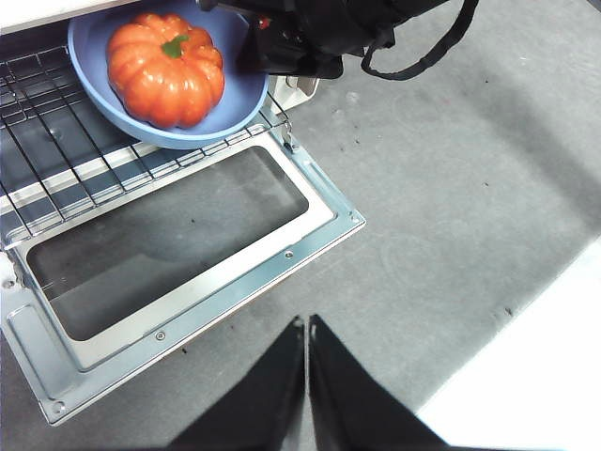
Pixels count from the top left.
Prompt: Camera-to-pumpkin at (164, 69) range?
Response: The pumpkin at (164, 69) is at a depth of 30.3cm.

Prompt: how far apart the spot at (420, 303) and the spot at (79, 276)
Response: The distance from the spot at (420, 303) to the spot at (79, 276) is 31.3cm.

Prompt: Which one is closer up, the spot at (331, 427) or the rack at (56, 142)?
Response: Looking at the spot at (331, 427) and the rack at (56, 142), what sits nearer the lens is the spot at (331, 427).

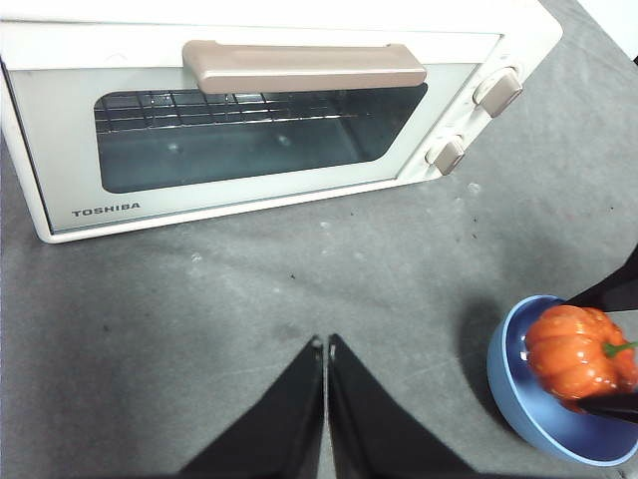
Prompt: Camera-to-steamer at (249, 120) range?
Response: The steamer at (249, 120) is at a depth of 41.6cm.

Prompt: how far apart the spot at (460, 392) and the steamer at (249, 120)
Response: The distance from the spot at (460, 392) to the steamer at (249, 120) is 30.3cm.

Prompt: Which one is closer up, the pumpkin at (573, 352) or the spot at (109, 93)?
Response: Looking at the pumpkin at (573, 352) and the spot at (109, 93), what sits nearer the lens is the spot at (109, 93).

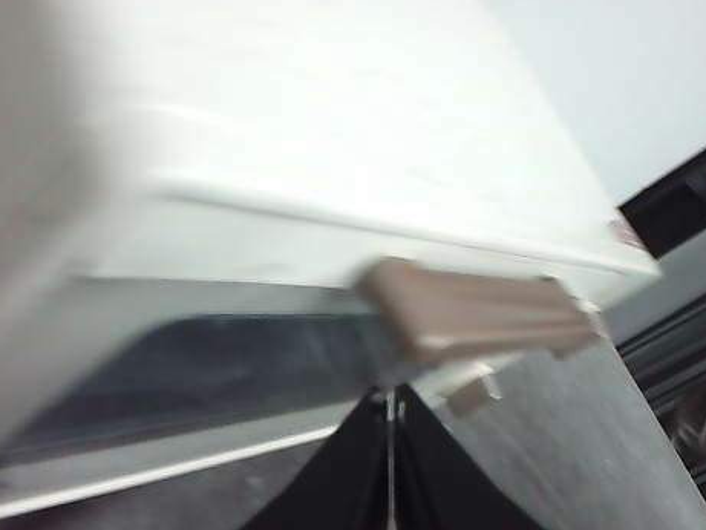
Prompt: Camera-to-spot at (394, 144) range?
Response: The spot at (394, 144) is at a depth of 18.4cm.

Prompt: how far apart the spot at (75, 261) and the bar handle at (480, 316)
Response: The distance from the spot at (75, 261) to the bar handle at (480, 316) is 10.8cm.

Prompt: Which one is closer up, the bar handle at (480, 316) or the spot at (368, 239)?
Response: Looking at the bar handle at (480, 316) and the spot at (368, 239), what sits nearer the lens is the spot at (368, 239).

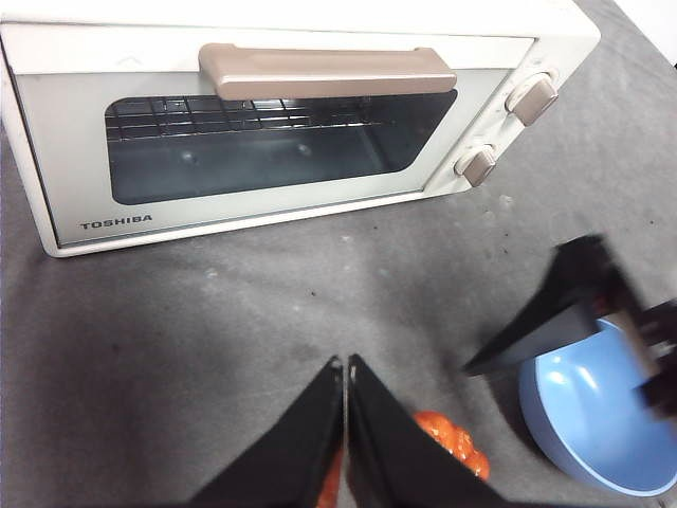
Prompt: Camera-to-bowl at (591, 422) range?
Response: The bowl at (591, 422) is at a depth of 40.8cm.

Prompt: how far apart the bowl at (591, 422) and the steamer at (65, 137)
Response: The distance from the bowl at (591, 422) to the steamer at (65, 137) is 43.4cm.

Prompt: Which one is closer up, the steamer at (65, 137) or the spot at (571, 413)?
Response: Looking at the steamer at (65, 137) and the spot at (571, 413), what sits nearer the lens is the steamer at (65, 137).

